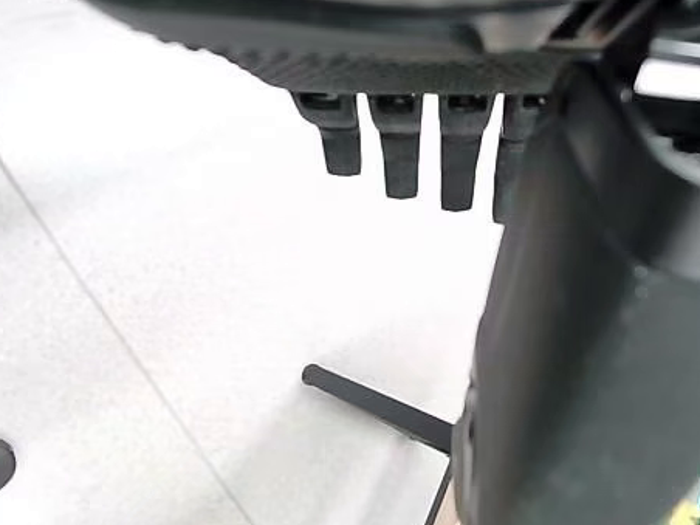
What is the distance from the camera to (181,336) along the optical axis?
0.614 m

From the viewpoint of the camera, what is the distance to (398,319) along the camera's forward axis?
83.4 centimetres

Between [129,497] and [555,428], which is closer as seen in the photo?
[555,428]

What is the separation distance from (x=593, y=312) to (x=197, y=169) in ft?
1.990

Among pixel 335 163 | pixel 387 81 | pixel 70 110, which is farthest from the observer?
pixel 70 110

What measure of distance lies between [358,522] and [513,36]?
88.1 centimetres

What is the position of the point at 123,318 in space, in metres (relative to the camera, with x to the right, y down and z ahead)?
(-0.246, 0.060, 0.573)

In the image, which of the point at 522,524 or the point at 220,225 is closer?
the point at 522,524

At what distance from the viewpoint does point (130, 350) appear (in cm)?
58.1

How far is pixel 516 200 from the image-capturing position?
6.1cm

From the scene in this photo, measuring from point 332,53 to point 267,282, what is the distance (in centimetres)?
61.5

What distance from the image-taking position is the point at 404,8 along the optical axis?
0.054 m

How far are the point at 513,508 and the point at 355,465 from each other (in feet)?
2.568

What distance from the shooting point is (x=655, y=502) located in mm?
62

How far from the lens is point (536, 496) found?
66 millimetres

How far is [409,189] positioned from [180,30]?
14.0 centimetres

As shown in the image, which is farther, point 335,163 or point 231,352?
point 231,352

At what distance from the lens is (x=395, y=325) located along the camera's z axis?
2.730 feet

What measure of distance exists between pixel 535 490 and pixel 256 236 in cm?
61.8

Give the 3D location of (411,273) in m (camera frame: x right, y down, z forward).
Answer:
(0.114, 0.018, 0.846)

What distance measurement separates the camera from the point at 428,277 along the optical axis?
0.874 meters

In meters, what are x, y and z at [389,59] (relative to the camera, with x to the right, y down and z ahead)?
(0.007, -0.033, 0.074)

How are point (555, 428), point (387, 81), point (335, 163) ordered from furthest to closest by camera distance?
point (335, 163) → point (387, 81) → point (555, 428)
